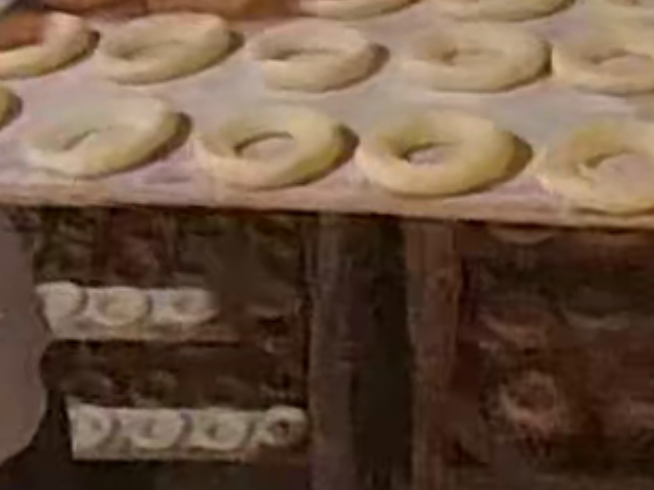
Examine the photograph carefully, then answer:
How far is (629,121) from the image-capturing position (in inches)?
29.06

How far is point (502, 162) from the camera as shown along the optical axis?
72.9 cm

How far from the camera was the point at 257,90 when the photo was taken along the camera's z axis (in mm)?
821

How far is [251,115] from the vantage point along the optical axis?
803 millimetres

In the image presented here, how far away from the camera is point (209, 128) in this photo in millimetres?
805

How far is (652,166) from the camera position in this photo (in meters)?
0.706

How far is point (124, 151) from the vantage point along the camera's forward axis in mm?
803

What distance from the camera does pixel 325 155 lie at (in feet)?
2.457

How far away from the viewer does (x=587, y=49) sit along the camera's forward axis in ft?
2.680

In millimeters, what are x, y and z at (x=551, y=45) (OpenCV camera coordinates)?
(131, -117, 827)
